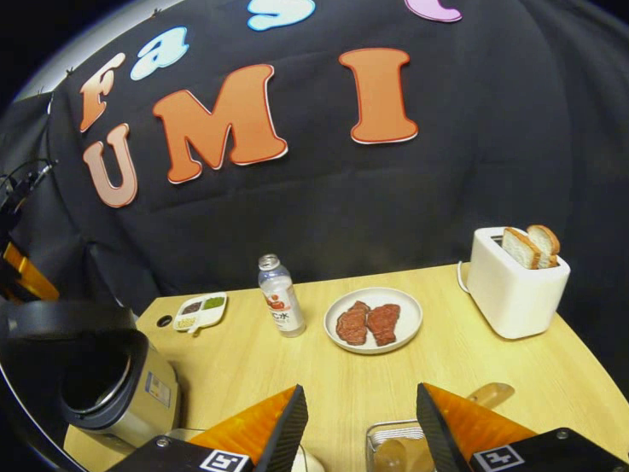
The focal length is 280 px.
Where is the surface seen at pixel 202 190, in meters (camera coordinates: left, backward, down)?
(0.300, -0.683, -0.142)

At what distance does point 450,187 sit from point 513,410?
21.74 inches

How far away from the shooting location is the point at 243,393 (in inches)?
15.38

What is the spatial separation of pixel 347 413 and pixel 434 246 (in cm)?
51.2

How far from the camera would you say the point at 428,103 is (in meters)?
0.516

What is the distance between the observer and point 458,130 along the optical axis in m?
0.530

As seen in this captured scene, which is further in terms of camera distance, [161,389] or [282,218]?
[282,218]

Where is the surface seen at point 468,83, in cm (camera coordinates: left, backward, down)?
(-33.0, -47.2, -42.5)

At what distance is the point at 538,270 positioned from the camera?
30.9cm

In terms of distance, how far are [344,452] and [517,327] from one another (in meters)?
0.357

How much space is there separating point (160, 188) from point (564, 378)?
40.95 inches

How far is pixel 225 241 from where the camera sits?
0.742 m

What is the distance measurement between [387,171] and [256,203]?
0.329m

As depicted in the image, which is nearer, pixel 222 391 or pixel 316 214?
pixel 222 391

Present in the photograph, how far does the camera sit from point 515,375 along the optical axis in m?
0.282

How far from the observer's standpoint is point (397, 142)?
1.866ft

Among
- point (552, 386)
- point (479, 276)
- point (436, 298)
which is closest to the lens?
point (552, 386)

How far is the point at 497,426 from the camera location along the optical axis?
6.3 centimetres

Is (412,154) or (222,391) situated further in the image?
(412,154)

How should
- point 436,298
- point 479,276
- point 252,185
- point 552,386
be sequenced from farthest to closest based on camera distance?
point 252,185, point 436,298, point 479,276, point 552,386

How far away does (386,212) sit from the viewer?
0.644 meters

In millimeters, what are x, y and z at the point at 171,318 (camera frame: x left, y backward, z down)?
(430, -694, 255)

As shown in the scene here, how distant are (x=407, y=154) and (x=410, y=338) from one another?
17.58 inches
